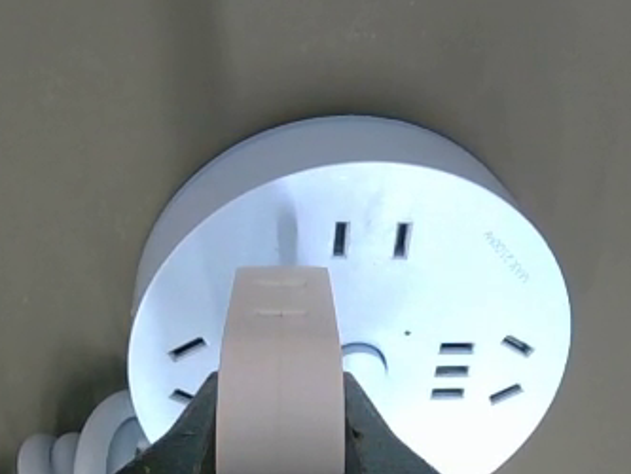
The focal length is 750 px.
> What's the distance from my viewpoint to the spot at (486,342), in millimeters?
167 millimeters.
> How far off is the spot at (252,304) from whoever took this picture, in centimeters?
11.7 centimeters.
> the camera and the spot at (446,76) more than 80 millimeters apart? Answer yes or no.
Yes.
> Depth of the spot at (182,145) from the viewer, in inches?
6.6 inches.
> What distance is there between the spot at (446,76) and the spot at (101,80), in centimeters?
7.5 centimeters.
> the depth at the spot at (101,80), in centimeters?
15.9 centimeters.
